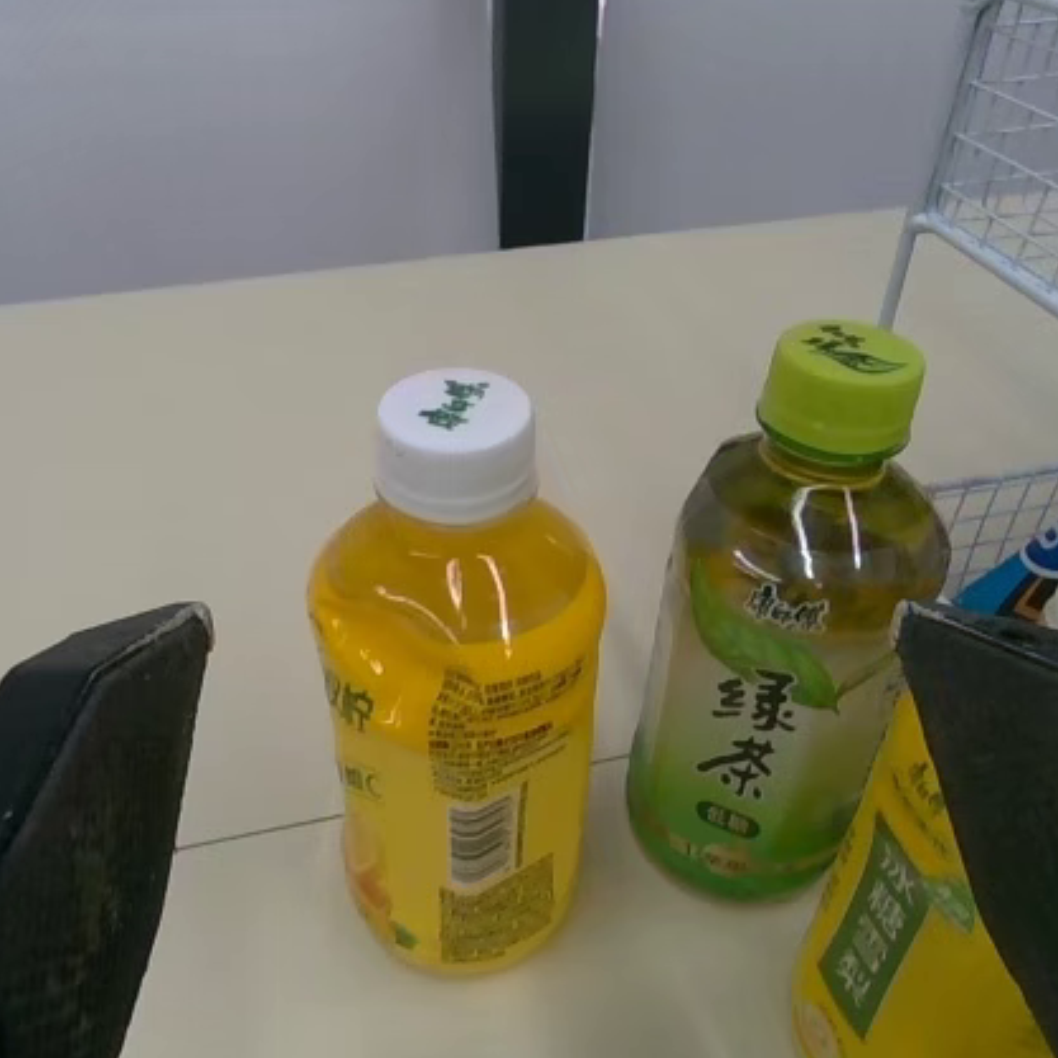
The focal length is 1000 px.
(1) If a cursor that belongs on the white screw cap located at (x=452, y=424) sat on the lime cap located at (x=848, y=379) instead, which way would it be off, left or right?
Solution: right
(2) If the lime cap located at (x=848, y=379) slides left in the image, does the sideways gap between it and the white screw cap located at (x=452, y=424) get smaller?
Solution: yes
